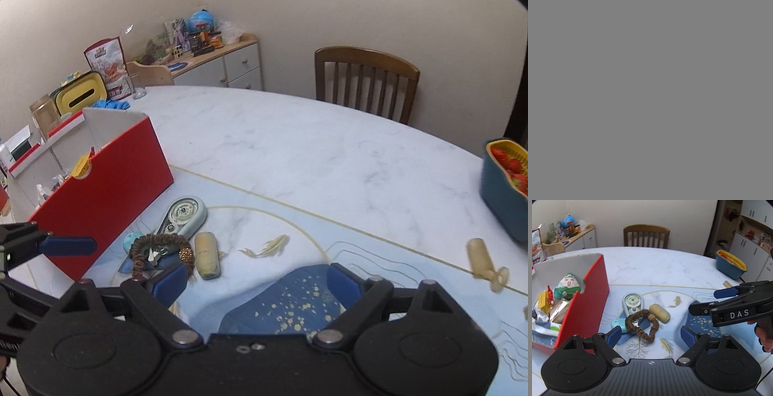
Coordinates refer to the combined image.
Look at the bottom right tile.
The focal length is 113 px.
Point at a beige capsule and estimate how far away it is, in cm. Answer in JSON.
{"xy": [660, 315], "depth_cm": 23.5}
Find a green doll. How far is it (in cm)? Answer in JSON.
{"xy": [567, 287], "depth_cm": 21.5}
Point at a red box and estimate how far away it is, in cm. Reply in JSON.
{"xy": [592, 296], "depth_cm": 18.2}
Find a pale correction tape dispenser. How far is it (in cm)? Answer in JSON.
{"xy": [633, 304], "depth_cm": 25.1}
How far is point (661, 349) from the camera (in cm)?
19.9
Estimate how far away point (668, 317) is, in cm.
23.5
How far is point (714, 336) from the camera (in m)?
0.22
